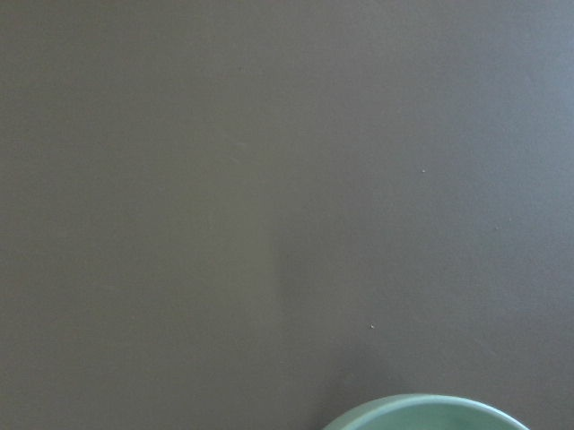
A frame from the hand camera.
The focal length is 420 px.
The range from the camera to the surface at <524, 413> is 231 mm.
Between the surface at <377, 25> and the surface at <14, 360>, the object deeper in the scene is the surface at <377, 25>.
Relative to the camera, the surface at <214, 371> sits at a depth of 211 mm.
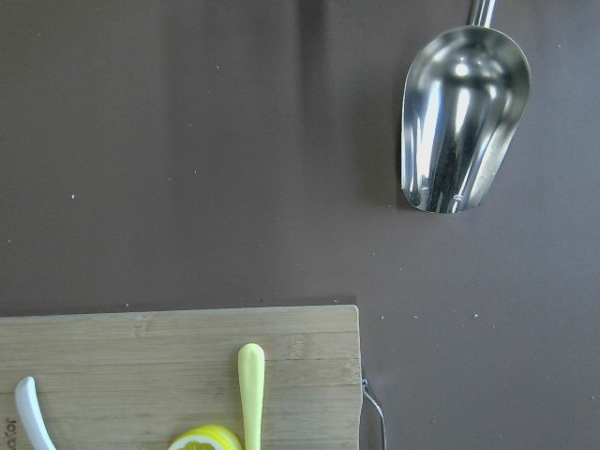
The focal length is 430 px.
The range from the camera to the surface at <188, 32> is 392 mm.
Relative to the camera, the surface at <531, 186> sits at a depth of 378 mm.
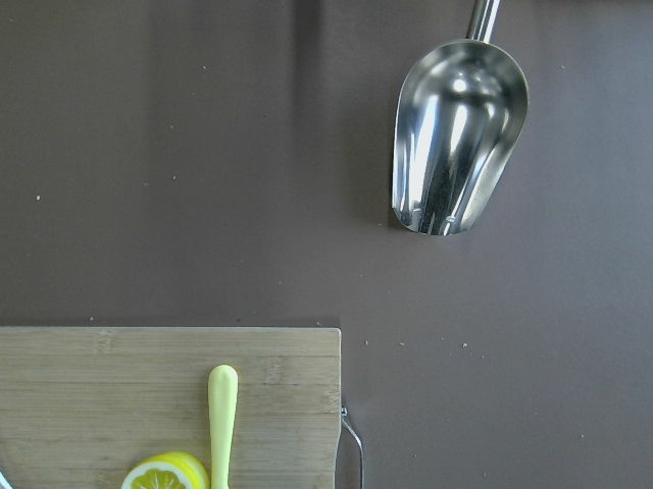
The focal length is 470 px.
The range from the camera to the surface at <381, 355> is 389 mm.
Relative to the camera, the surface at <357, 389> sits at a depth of 387 mm.
